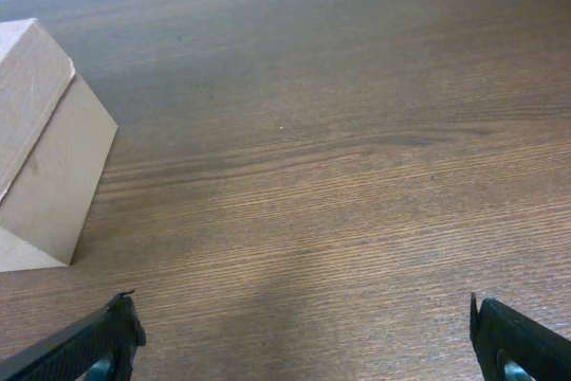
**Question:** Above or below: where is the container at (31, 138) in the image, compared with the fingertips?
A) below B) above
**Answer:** B

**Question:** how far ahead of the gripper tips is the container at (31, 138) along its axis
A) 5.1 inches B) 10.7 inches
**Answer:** A

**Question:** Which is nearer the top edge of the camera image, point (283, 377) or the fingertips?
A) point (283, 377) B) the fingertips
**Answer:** B

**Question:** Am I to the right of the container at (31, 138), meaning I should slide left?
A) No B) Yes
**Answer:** B

